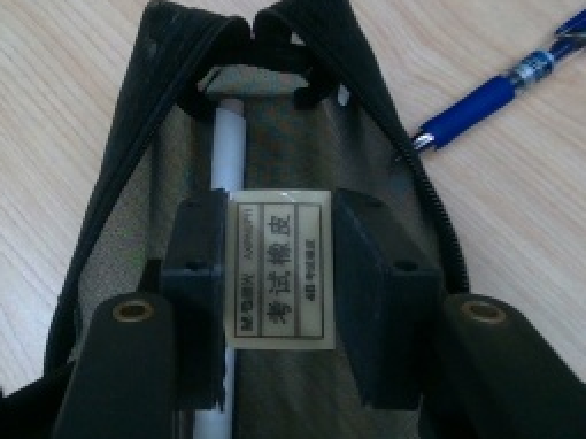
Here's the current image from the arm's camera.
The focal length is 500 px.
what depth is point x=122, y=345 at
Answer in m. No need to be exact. 0.06 meters.
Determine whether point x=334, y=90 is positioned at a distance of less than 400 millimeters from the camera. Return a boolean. True
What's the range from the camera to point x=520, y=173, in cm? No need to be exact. 20 centimeters.
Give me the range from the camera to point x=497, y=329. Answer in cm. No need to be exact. 7 centimeters.
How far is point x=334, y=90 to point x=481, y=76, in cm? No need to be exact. 6 centimeters.
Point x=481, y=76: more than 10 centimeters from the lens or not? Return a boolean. True
